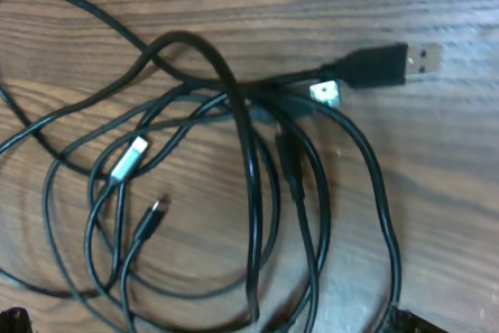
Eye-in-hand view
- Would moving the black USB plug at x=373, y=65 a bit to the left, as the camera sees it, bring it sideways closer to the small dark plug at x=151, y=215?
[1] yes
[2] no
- 1
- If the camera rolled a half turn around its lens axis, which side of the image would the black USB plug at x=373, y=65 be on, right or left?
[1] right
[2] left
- 2
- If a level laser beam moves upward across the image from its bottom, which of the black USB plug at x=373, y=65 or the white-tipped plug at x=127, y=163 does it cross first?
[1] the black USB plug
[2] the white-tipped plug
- 2
